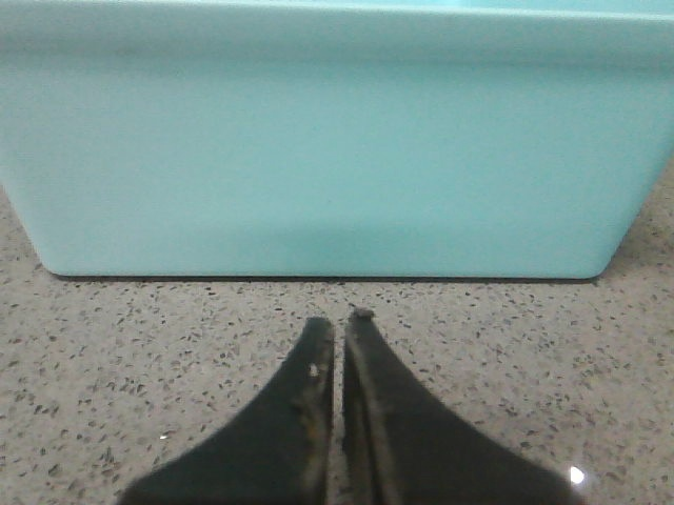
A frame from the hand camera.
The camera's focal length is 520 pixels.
Distance of the spot at pixel [546, 239] from the lens in cm? Reply in plain English.
In this image, the depth of the spot at pixel [546, 239] is roughly 19.1 cm.
distance from camera to the spot at pixel [383, 237] in cm? Reply in plain English.
The depth of the spot at pixel [383, 237] is 18.7 cm.
need distance the spot at pixel [437, 132] to the spot at pixel [120, 355]
Answer in cm. Reply in plain English.
The actual distance between the spot at pixel [437, 132] and the spot at pixel [120, 355] is close to 12.4 cm.
Pick the nearer of the spot at pixel [244, 20] and the spot at pixel [437, 132]. Reply in plain English.
When the spot at pixel [244, 20] and the spot at pixel [437, 132] are compared by distance to the camera, the closer is the spot at pixel [244, 20].
Distance of the spot at pixel [445, 314] from camera < 40 cm? Yes or no?
Yes.
is the spot at pixel [530, 379] further away than 8 cm from cam
Yes or no?
Yes.
What is the distance between the camera and the spot at pixel [120, 355] in cm? Reply in plain English.
Measured from the camera, the spot at pixel [120, 355] is 17.0 cm away.
